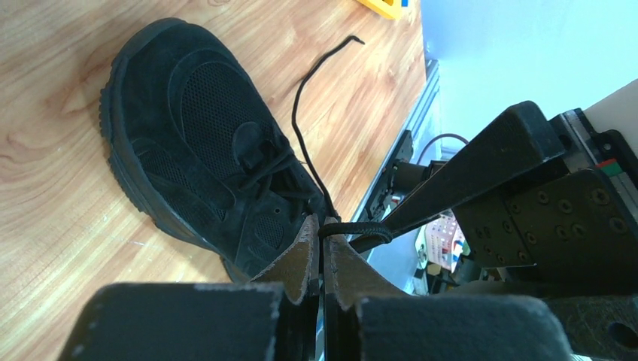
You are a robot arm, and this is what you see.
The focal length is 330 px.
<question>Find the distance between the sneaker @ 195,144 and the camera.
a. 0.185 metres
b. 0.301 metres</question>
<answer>a</answer>
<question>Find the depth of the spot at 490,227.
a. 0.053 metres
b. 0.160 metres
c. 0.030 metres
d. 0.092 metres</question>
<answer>b</answer>
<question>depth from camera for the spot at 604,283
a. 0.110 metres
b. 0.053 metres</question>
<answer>a</answer>
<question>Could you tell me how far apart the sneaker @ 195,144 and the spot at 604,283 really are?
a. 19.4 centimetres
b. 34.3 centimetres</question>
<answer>a</answer>
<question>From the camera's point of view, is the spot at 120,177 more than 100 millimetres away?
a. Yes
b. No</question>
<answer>a</answer>
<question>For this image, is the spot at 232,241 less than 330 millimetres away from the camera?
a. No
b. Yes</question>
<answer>b</answer>
